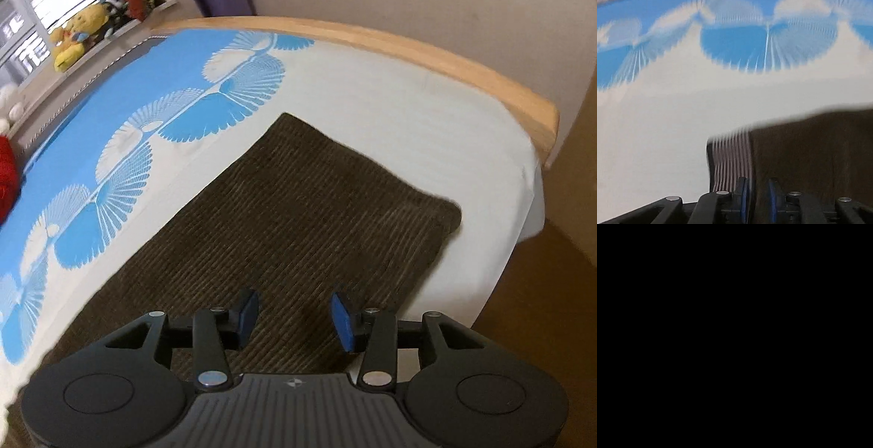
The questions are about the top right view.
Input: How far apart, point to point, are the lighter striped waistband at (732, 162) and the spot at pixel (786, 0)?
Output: approximately 44.5 centimeters
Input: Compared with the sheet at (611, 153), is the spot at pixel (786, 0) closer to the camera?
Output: no
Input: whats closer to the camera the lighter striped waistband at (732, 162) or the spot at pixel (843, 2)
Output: the lighter striped waistband at (732, 162)
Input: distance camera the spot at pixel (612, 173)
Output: approximately 26.1 centimeters
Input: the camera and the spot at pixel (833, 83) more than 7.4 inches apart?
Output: yes
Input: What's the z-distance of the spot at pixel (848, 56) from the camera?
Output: approximately 33.3 centimeters
